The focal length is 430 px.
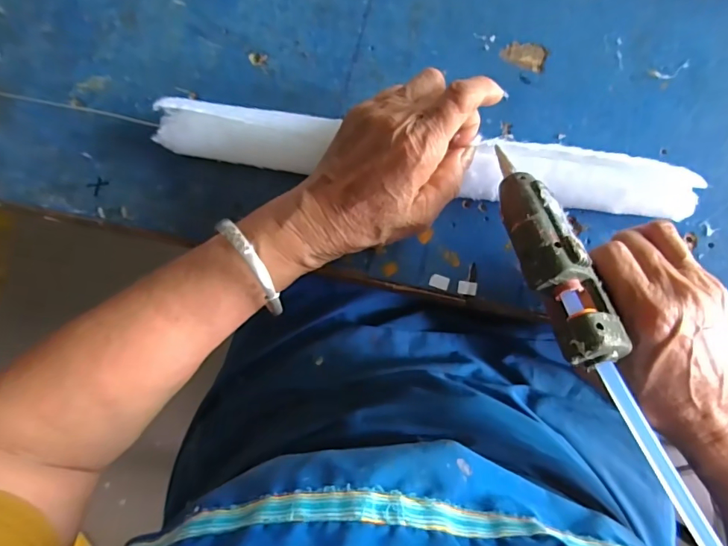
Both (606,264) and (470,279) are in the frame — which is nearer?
(606,264)

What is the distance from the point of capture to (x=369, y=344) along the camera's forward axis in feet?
1.117

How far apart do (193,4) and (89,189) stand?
0.141 meters

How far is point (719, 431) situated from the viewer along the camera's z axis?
199 mm

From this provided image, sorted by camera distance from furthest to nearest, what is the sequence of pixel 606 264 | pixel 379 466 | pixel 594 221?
1. pixel 594 221
2. pixel 606 264
3. pixel 379 466

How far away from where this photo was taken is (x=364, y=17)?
0.300 m

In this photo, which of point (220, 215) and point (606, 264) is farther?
point (220, 215)

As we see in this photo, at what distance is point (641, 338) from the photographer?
19.5cm

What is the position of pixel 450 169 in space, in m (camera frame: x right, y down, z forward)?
(0.052, -0.060, 0.251)

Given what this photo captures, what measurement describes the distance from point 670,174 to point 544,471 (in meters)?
0.200

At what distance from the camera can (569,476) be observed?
26.3 cm

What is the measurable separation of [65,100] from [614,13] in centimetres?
37.4

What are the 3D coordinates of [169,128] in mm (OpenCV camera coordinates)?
(-115, -87, 276)

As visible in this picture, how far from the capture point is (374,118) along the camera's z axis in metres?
0.229

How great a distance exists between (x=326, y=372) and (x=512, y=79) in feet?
0.807

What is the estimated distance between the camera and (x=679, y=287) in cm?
19.6

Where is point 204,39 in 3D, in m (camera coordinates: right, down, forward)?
(-0.105, -0.156, 0.305)

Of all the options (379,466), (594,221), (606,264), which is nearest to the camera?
(379,466)

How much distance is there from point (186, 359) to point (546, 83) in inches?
11.38

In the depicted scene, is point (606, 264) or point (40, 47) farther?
point (40, 47)

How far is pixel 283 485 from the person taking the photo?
183 millimetres

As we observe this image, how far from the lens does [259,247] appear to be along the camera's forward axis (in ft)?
0.786

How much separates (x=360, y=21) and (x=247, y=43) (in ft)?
0.257
